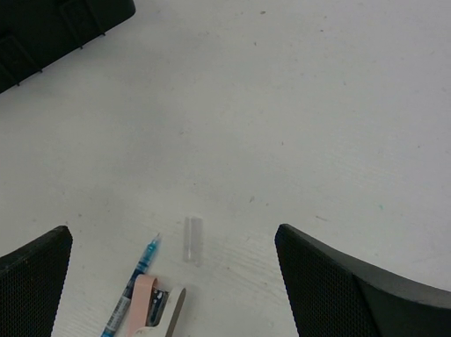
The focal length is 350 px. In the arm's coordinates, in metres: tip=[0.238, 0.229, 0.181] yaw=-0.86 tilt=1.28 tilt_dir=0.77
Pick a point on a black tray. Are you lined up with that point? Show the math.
Black tray: pixel (20, 32)
Spot straight below the gripper: (212, 281)
Gap right in the picture ≈ -0.194 m
Gap up in the picture ≈ 0.262 m
Picture right, in the arm's axes = (cos(yaw), sin(yaw)) = (cos(-0.86), sin(-0.86)) = (0.652, -0.758)
Picture up, in the arm's axes = (-sin(yaw), cos(yaw)) = (0.758, 0.652)
Move = gap right × picture right + gap up × picture up = -0.194 × (0.652, -0.758) + 0.262 × (0.758, 0.652) = (0.072, 0.318) m
New position = tip + move = (0.238, 0.229) + (0.072, 0.318) = (0.310, 0.547) m
Distance to move = √(0.072² + 0.318²) = 0.326 m
Lined up (within 0.02 m)? 0.326 ≥ 0.02, so no
